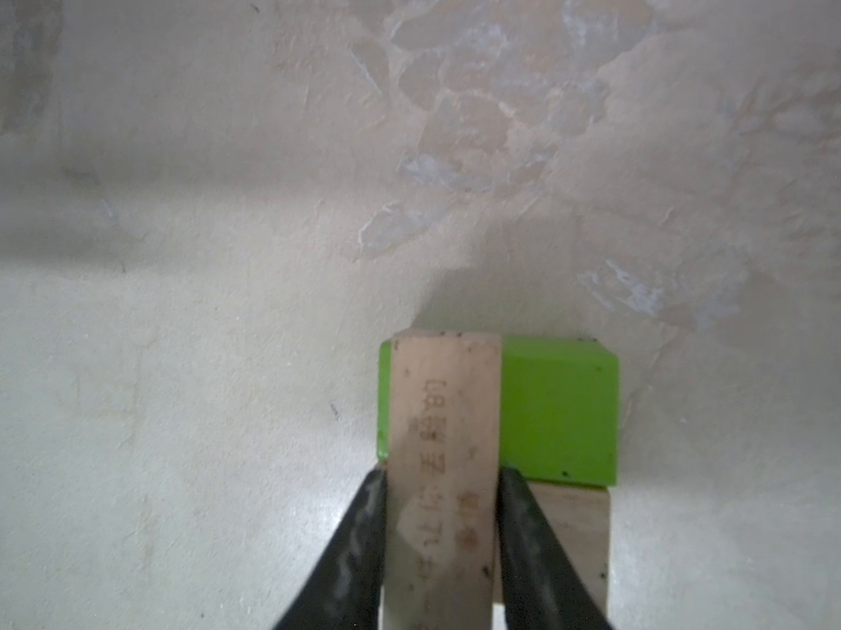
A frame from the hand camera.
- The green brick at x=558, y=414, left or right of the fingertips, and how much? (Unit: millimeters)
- right: 29 millimeters
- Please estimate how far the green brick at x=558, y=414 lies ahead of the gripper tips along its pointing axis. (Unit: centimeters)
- 1.0 centimeters
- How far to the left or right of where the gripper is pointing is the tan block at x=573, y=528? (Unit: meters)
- right: 0.032 meters
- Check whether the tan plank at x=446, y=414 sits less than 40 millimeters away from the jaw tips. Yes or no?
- yes
